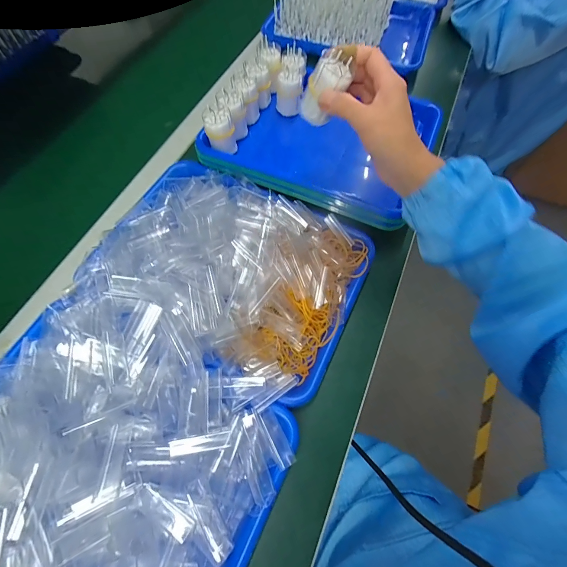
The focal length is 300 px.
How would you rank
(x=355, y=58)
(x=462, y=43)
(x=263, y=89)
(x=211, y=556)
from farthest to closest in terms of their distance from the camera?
(x=462, y=43) > (x=263, y=89) > (x=355, y=58) > (x=211, y=556)

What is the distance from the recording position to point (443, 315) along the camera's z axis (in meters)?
0.93

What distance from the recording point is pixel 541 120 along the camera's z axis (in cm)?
88.1

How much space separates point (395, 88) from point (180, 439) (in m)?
0.40

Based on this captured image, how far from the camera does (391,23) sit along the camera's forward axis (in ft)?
2.33

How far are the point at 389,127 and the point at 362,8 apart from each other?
0.51 meters

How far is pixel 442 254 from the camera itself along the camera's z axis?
32.1 cm

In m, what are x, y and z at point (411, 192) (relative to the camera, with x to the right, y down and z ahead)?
(0.134, -0.095, 0.314)

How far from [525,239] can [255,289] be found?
0.27 m

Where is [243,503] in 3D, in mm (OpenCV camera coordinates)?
(-38, 209, 286)

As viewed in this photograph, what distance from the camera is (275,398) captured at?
32.4cm

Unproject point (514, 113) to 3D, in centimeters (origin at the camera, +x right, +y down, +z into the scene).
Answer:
(66.4, -49.0, 86.6)

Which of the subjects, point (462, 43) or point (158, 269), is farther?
point (462, 43)

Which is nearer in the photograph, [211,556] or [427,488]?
[211,556]

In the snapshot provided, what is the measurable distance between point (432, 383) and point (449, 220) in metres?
0.85

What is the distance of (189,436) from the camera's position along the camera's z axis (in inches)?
11.43

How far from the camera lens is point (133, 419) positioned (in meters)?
0.28

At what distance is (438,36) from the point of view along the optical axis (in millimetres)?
716

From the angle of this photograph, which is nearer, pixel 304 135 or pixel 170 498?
pixel 170 498

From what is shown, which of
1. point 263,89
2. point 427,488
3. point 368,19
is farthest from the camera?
point 368,19

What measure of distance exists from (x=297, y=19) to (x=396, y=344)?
35.64 inches

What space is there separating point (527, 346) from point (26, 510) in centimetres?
44.7

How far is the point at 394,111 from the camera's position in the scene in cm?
29.3
